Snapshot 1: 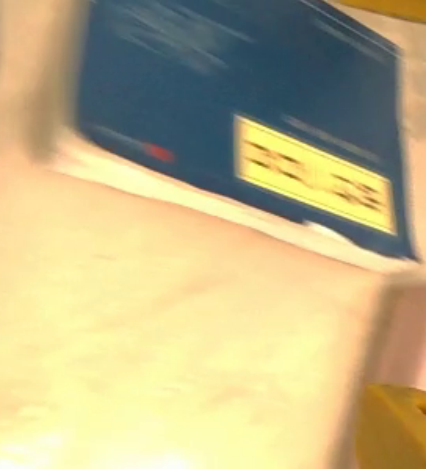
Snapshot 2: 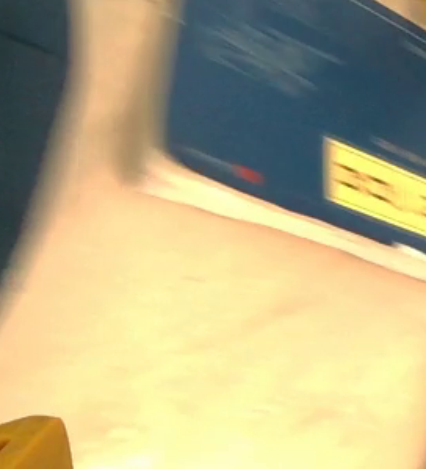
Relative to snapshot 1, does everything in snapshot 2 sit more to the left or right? Right
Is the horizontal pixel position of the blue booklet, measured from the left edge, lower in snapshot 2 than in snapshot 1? No
